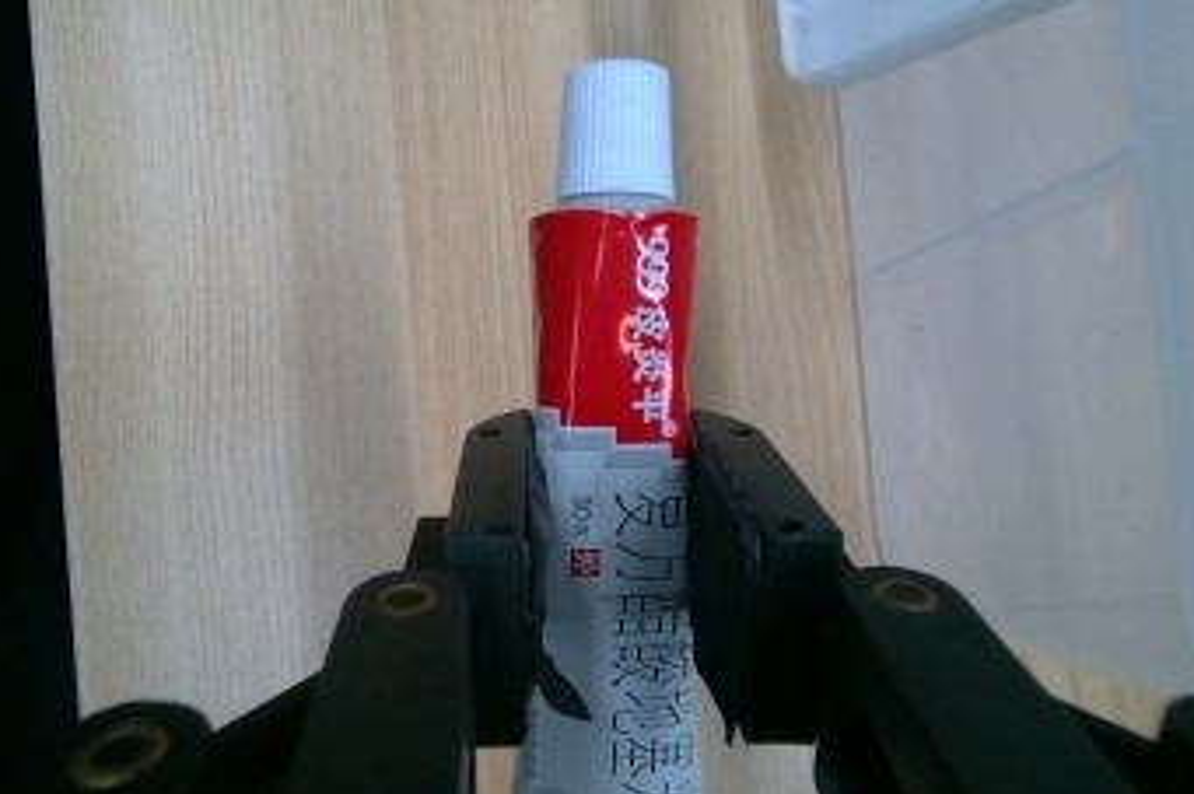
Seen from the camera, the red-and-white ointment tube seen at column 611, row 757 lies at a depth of 0.09 metres.
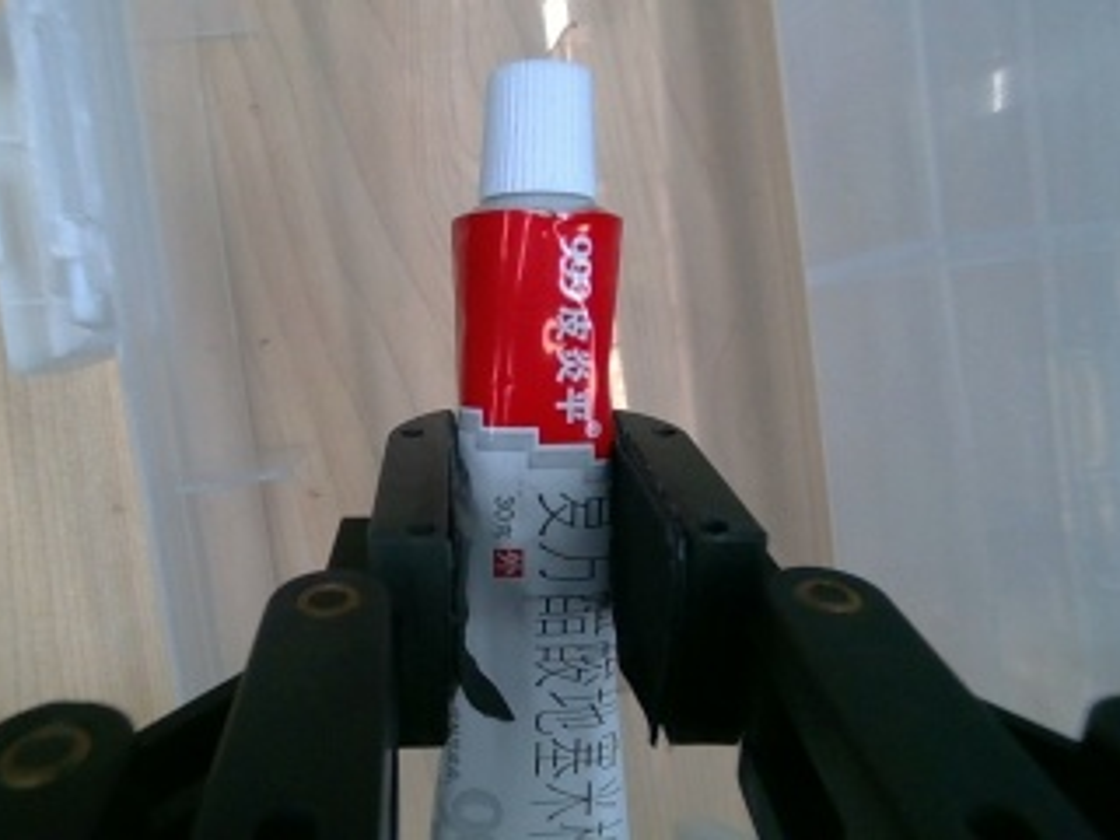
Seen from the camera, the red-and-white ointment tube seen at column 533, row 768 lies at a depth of 0.09 metres.
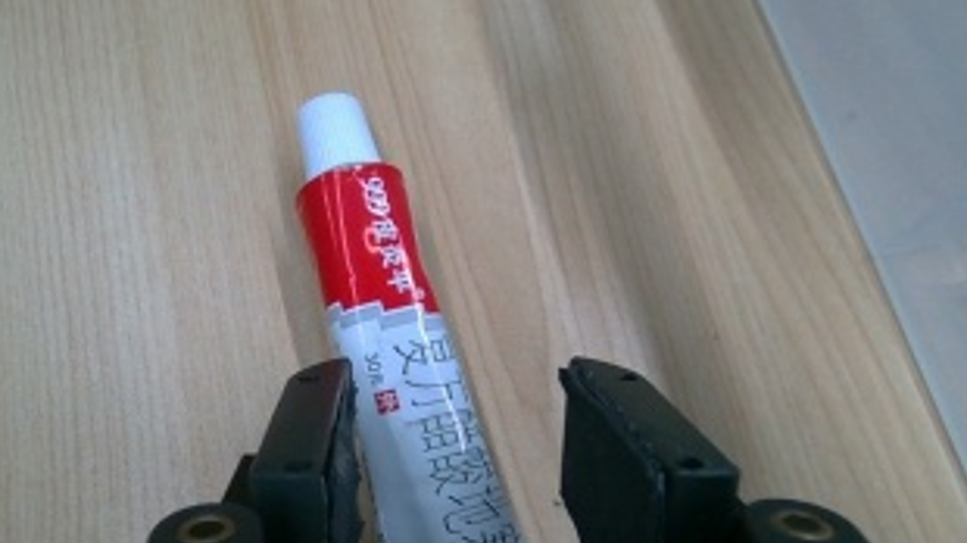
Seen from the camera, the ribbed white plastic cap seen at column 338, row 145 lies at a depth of 0.12 metres.
